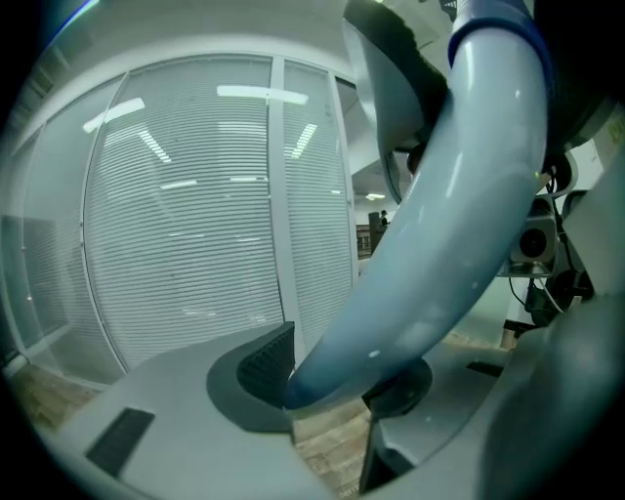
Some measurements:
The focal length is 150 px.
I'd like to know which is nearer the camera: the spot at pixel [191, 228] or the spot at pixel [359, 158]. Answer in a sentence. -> Between the spot at pixel [191, 228] and the spot at pixel [359, 158], the one that comes first in depth is the spot at pixel [191, 228].
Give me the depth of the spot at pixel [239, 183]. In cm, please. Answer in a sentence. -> In camera coordinates, the spot at pixel [239, 183] has a depth of 70.0 cm.
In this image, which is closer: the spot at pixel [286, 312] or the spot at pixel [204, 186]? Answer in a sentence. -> Between the spot at pixel [286, 312] and the spot at pixel [204, 186], the lens is nearest to the spot at pixel [204, 186].
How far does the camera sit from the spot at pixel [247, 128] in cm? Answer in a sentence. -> The camera is separated from the spot at pixel [247, 128] by 67.5 cm.
